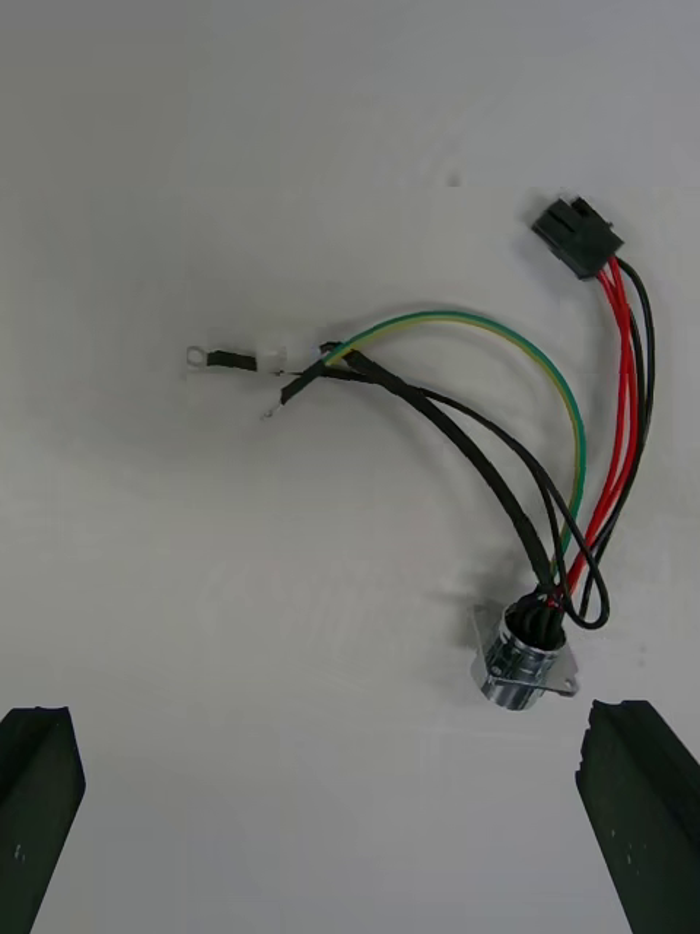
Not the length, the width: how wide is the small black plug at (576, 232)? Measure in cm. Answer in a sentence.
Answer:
The width across the small black plug at (576, 232) works out to 3 cm.
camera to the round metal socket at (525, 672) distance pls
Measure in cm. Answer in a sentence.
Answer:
The distance from the camera to the round metal socket at (525, 672) is 20 cm.
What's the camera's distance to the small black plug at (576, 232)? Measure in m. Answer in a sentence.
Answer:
From the viewpoint of this photo, the small black plug at (576, 232) is 0.19 m away.
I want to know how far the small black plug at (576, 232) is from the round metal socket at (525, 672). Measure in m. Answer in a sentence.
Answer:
The segment joining the small black plug at (576, 232) and the round metal socket at (525, 672) has a length of 0.15 m.
